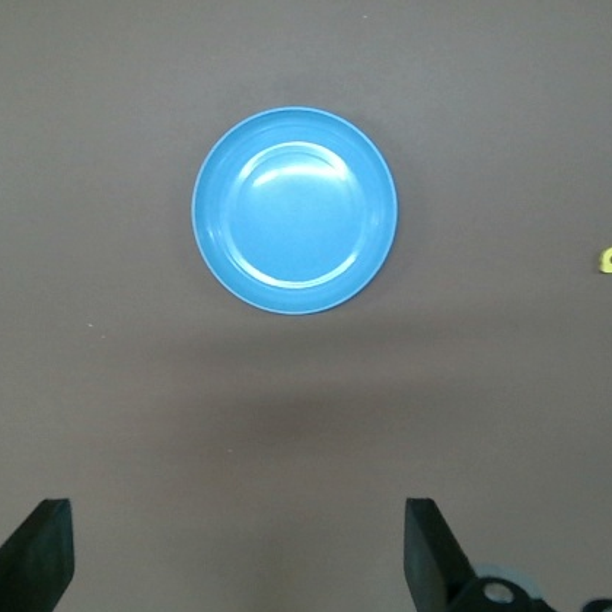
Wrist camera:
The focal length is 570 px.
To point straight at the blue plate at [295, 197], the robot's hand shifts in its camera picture up.
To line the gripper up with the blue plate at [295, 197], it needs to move 3 centimetres to the right.
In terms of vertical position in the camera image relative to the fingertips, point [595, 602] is further down.
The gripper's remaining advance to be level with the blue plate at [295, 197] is 40 centimetres.
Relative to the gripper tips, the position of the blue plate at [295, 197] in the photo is higher.
